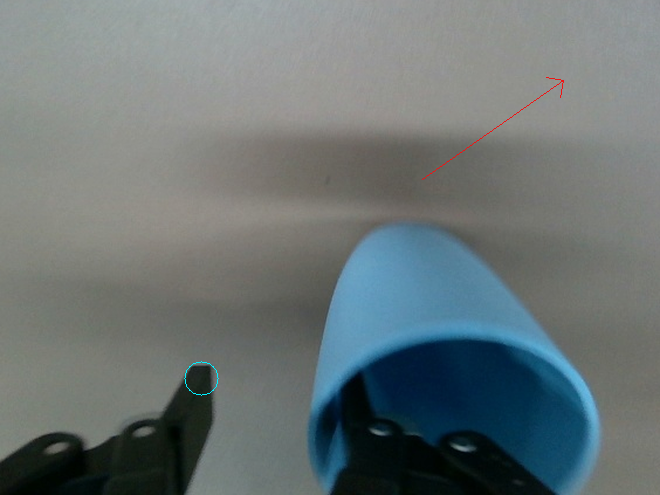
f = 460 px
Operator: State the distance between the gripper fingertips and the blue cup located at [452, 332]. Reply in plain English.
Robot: 0.072 m.
